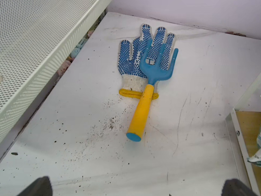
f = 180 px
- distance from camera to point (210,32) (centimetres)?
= 44.5
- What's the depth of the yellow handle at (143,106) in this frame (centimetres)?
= 31.2
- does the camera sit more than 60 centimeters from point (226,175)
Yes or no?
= no
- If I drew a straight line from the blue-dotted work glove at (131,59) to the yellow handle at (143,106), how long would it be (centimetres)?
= 13.1
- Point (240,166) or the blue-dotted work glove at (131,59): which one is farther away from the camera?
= blue-dotted work glove at (131,59)
